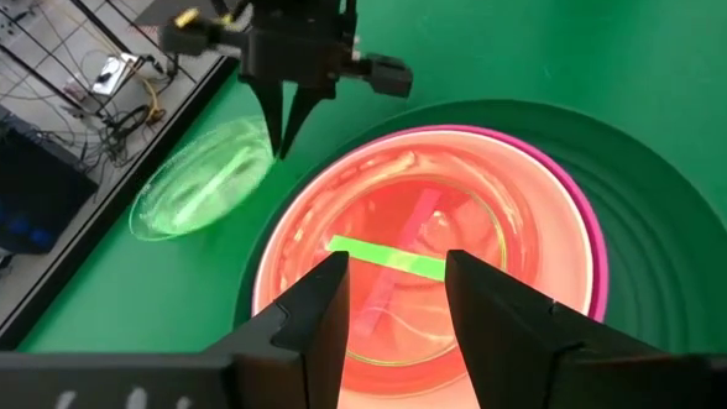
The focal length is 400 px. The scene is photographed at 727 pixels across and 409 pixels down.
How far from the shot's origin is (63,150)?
2154mm

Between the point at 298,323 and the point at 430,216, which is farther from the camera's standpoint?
the point at 430,216

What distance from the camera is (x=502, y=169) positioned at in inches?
8.89

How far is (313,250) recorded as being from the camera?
25.1cm

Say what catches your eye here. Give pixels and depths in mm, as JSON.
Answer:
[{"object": "orange plate", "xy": [564, 251], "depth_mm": 186}]

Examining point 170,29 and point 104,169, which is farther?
point 104,169

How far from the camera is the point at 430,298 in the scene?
215 millimetres

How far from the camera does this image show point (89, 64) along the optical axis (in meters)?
2.77

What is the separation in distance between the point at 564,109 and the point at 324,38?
14.8 cm

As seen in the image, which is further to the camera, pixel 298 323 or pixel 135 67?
pixel 135 67

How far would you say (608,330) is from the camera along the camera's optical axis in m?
0.06

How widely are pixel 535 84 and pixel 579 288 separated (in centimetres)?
18.0

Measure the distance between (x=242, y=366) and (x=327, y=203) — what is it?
0.753 ft

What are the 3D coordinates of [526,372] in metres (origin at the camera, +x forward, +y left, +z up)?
(0.065, -0.026, -0.027)

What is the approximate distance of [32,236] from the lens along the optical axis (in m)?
1.95

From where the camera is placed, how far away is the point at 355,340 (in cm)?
21.4

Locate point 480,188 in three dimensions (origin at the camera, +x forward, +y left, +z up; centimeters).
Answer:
(23.1, -6.7, 0.9)

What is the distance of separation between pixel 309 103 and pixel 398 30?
16.3 centimetres
